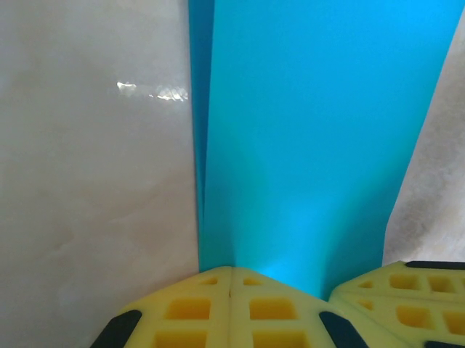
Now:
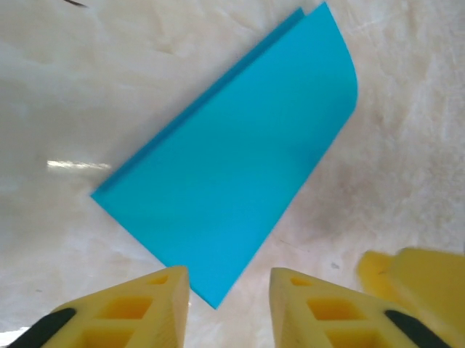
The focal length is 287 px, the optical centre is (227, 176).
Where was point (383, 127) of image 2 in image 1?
out of view
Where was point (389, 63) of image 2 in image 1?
out of view
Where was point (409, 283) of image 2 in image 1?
moved
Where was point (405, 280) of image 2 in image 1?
moved
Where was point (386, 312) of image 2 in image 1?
on the gripper
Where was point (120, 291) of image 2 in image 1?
on the gripper
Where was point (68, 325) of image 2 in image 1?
on the gripper
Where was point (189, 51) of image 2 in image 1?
[17, 48]
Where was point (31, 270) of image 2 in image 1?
out of view
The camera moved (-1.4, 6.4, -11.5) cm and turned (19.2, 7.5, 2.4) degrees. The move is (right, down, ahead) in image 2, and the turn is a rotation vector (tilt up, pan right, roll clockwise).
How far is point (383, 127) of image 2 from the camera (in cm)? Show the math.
In image 1: out of view, so can't triangulate
Depth by eye ≈ 29.5 cm
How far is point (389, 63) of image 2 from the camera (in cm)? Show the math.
In image 1: out of view, so can't triangulate
Depth by eye ≈ 29.4 cm
